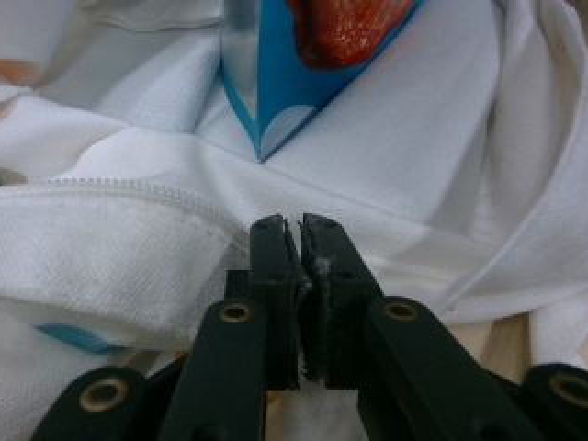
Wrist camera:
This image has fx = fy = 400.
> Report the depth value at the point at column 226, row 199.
4.9 inches.
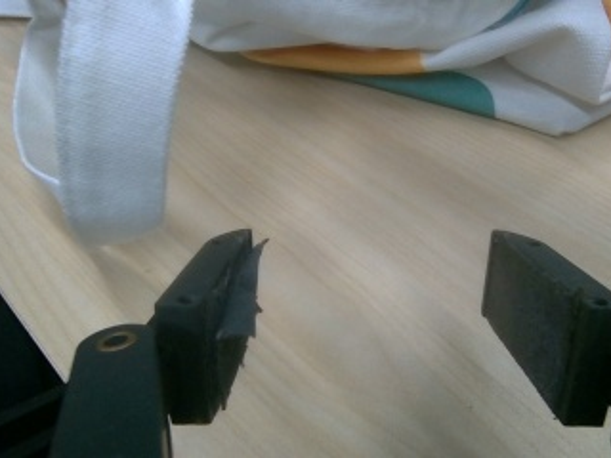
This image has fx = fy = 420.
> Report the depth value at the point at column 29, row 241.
6.2 inches.
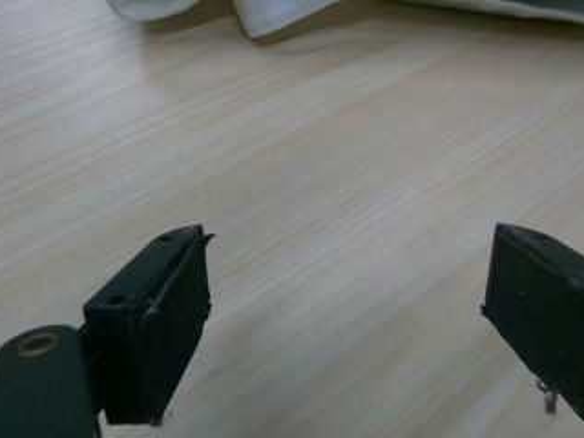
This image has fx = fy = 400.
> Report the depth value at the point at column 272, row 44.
7.5 inches.
